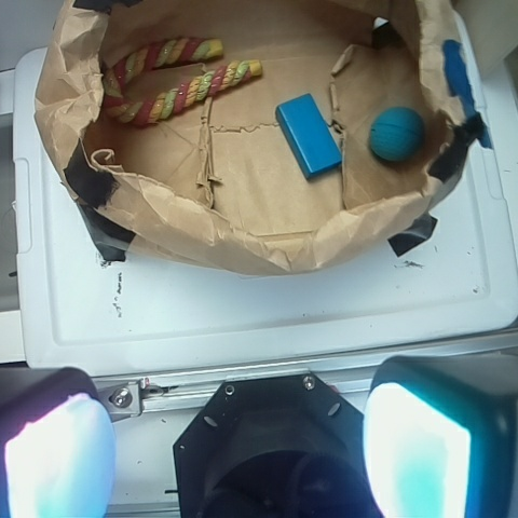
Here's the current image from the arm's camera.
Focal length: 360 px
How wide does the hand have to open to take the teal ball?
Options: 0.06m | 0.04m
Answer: 0.04m
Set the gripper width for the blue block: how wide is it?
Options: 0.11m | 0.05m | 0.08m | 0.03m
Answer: 0.03m
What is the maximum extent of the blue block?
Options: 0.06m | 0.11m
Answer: 0.06m
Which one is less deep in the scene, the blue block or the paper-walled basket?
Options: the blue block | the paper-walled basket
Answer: the paper-walled basket
